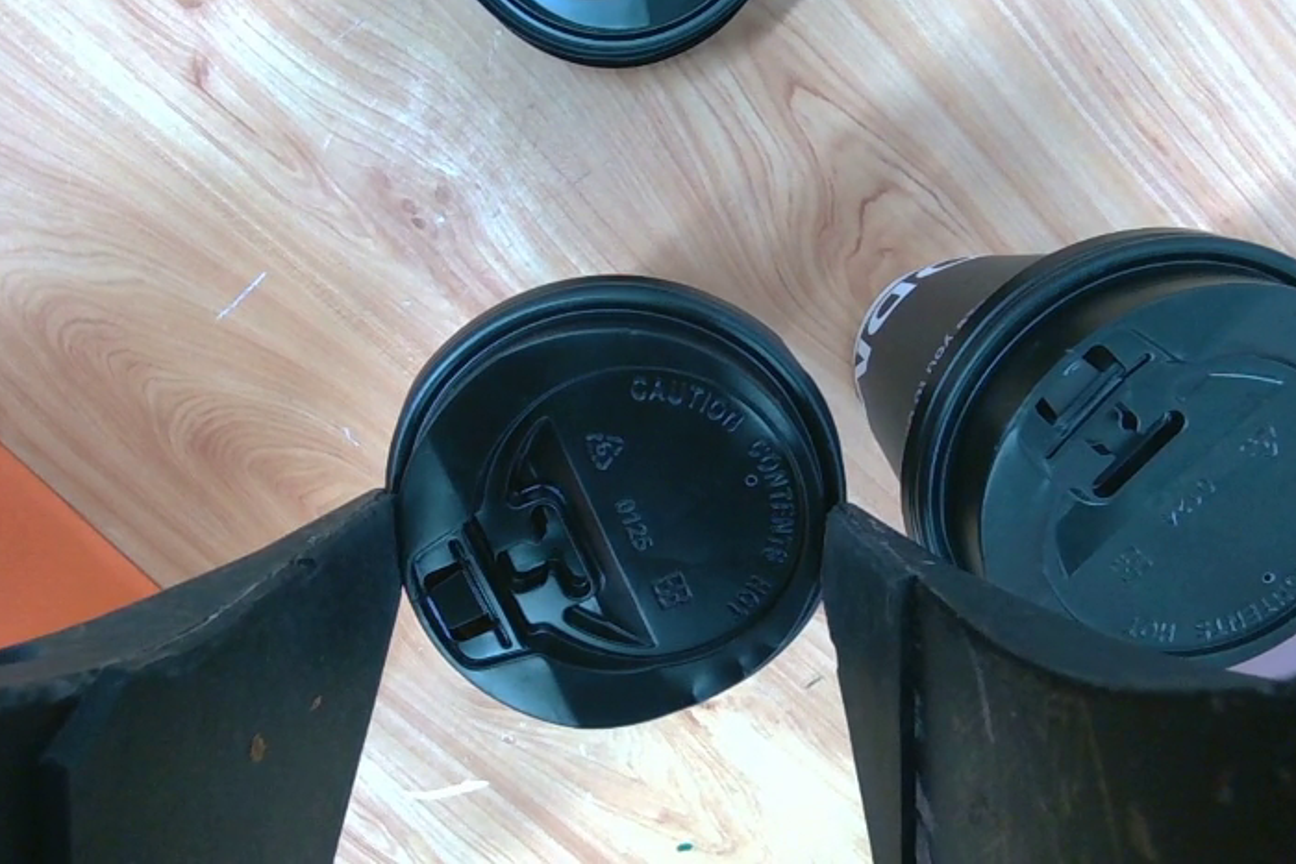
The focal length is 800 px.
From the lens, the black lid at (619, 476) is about 13.8 cm away.
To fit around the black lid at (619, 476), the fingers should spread 8.0 cm.
